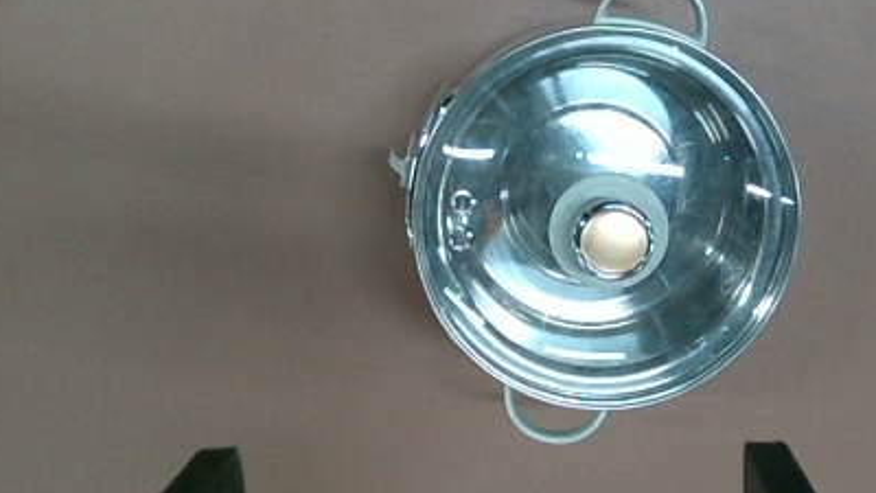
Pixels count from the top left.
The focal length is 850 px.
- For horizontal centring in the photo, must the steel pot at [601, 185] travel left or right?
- Left
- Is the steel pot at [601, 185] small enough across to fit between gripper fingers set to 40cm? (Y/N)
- Y
